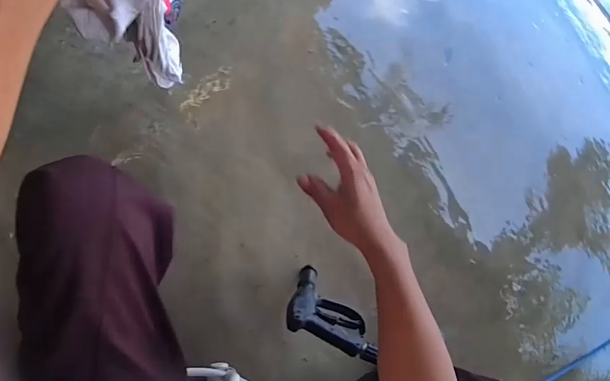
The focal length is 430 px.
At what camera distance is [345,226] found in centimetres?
44.9

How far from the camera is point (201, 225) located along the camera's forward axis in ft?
2.834

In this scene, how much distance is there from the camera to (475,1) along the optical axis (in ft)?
4.826

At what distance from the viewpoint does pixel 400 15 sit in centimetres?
161.1

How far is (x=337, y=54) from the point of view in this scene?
1.125 meters

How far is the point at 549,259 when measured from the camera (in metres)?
1.162

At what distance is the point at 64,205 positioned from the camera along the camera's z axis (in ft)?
1.126

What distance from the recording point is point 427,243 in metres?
0.977

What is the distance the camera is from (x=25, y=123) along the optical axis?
82.2 centimetres

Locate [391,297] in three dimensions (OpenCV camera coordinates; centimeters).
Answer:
(9.1, 11.0, 42.7)

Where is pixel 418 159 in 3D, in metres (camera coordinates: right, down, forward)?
(0.300, -0.070, 1.108)
